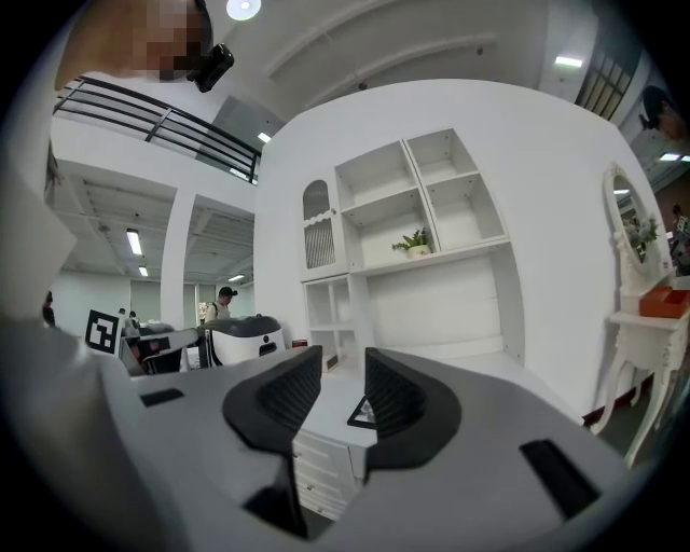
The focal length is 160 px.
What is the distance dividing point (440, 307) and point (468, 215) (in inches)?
20.72

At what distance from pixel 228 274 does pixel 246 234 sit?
310.0cm

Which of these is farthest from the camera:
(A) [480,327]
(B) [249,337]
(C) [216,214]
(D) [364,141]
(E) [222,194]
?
(C) [216,214]

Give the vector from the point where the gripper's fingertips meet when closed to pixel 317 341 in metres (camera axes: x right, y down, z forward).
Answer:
(-0.140, 0.334, 0.740)

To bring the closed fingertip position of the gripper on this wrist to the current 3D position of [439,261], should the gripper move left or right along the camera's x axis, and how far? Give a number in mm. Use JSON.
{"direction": "right", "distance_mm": 462}

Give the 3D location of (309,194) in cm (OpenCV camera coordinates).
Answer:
(-20.5, -45.7, 90.8)

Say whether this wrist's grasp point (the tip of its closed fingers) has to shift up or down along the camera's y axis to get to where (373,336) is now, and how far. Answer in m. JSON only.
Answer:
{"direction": "down", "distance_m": 0.318}

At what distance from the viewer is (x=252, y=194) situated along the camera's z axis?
1.91 meters

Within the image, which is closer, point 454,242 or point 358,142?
point 454,242

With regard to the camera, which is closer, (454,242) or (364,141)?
(454,242)

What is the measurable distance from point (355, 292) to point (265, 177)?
81.12 inches

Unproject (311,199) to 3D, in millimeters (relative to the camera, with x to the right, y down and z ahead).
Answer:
(-194, -416, 896)

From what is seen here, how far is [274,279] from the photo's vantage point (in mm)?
1502

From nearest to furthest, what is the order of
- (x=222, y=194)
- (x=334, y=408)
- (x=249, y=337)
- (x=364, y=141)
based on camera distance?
(x=334, y=408), (x=249, y=337), (x=364, y=141), (x=222, y=194)

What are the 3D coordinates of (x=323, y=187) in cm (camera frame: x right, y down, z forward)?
(-11.5, -47.8, 86.0)

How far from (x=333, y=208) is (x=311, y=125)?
1.60 m

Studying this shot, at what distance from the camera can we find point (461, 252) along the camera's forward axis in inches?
22.63

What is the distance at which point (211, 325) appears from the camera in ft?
3.12

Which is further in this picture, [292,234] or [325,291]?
[292,234]

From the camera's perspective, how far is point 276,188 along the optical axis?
1.67 meters

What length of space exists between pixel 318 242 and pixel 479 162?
2.837ft

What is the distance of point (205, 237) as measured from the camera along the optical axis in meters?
2.39

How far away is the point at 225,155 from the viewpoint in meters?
1.74

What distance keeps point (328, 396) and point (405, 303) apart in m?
0.61

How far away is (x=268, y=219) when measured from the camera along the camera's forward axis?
1662 millimetres

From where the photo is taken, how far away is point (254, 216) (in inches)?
73.62

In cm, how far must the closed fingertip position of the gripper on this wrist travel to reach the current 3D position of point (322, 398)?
62.5
